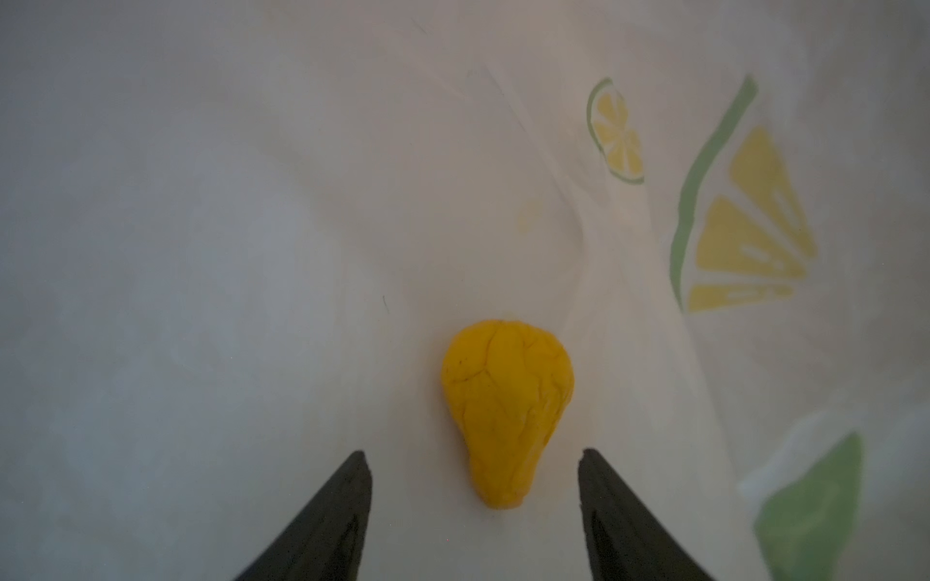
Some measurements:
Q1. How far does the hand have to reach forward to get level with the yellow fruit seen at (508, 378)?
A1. Along the tool axis, the yellow fruit seen at (508, 378) sits beyond the tool tip by 5.5 centimeters.

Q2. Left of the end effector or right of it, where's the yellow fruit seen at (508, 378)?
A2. To grasp the yellow fruit seen at (508, 378), the jaws have to slide right.

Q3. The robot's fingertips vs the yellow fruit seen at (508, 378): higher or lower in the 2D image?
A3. The robot's fingertips are lower in the 2D image.

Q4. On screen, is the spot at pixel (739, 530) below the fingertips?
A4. Yes.

